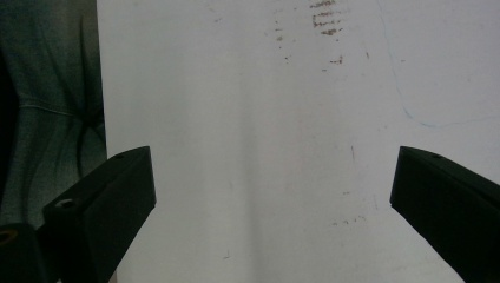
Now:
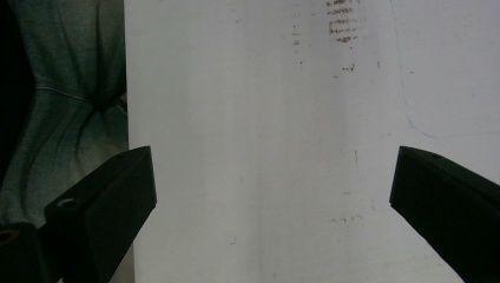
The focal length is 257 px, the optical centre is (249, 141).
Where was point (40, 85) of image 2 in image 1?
[25, 103]
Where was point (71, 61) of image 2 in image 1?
[56, 78]
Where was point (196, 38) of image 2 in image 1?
[175, 41]
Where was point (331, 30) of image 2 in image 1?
[315, 23]
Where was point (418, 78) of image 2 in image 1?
[411, 66]
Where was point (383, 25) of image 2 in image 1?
[369, 14]
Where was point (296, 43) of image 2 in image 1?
[279, 38]
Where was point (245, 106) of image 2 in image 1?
[231, 107]
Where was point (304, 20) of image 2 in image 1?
[287, 15]
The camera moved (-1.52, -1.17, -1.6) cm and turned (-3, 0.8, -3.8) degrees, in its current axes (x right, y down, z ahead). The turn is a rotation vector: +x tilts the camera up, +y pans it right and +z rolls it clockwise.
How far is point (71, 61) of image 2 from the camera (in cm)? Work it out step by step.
Match in image 1: (56, 78)
Lens distortion: small
Without the rotation = (56, 78) rotated by (3, -0.8, 3.8) degrees = (52, 50)
Parallax in x = 52 − 71 = -19 px
Pixels from centre = 52 − 249 = -197 px
Depth = (focal length × move right − pixels from centre × move ahead) / parallax = (257 × (-1.52) − (-197) × (-1.6)) / (-19) = (-390.64 − 315.2) / (-19) = -705.84 / (-19) = 37.1 cm
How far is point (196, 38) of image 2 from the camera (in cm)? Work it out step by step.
Match in image 1: (175, 41)
Lens distortion: small
Without the rotation = (175, 41) rotated by (3, -0.8, 3.8) degrees = (177, 20)
Parallax in x = 177 − 196 = -19 px
Pixels from centre = 177 − 249 = -72 px
Depth = (focal length × move right − pixels from centre × move ahead) / parallax = (257 × (-1.52) − (-72) × (-1.6)) / (-19) = (-390.64 − 115.2) / (-19) = -505.84 / (-19) = 26.6 cm
